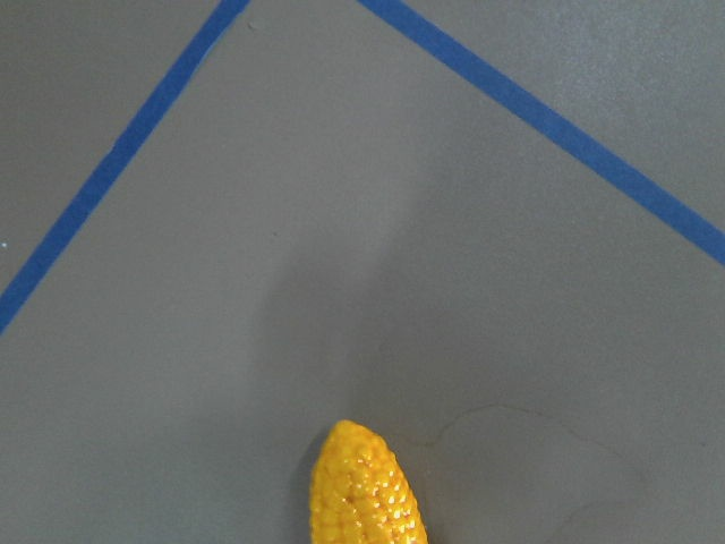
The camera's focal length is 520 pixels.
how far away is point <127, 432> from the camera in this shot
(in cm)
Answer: approx. 21.9 centimetres
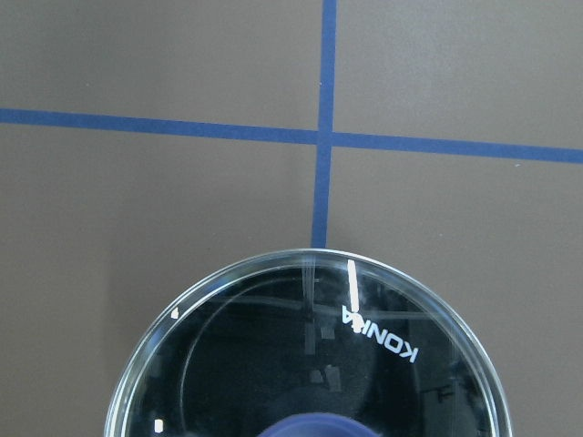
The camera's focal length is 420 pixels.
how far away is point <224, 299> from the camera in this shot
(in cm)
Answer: approx. 22.4 centimetres
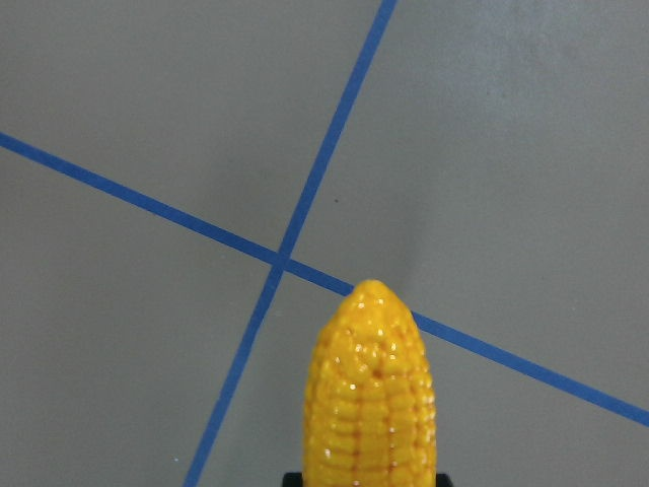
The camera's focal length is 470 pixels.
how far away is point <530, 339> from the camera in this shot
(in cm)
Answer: approx. 33.1 centimetres
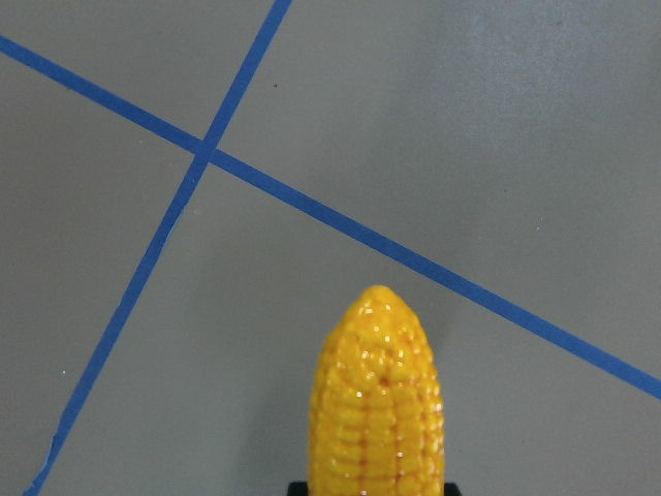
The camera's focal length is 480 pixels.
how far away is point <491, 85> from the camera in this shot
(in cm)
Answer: approx. 28.9 centimetres
